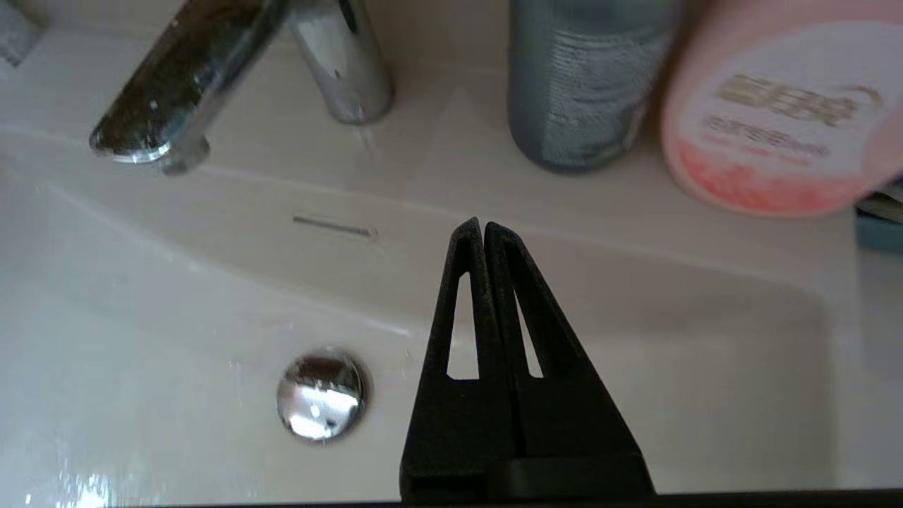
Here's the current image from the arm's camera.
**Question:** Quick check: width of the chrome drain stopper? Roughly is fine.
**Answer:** About 3 in

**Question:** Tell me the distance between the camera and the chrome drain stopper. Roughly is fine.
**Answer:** About 13 in

